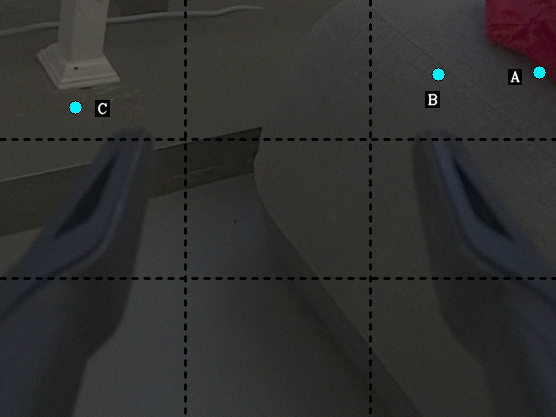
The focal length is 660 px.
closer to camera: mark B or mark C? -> mark B
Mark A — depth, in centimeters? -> 44.1 cm
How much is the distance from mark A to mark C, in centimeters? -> 47.1 cm
